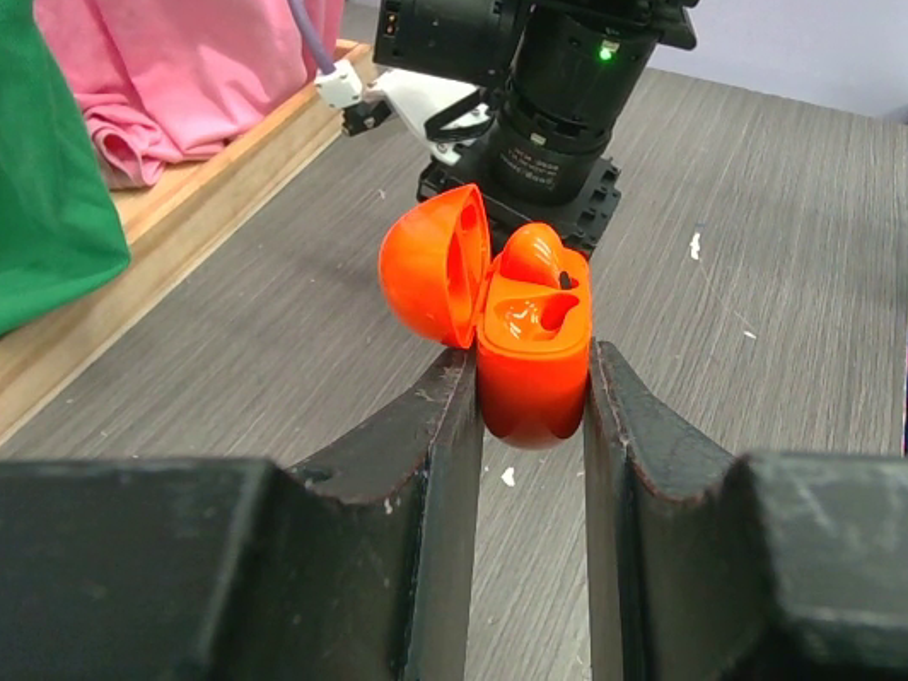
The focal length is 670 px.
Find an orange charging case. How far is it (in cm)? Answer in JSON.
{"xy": [521, 304], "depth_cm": 12.8}
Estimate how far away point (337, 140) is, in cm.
58.8
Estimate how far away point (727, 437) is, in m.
0.37
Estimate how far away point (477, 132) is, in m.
0.35
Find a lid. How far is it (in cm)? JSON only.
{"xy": [437, 250], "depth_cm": 11.3}
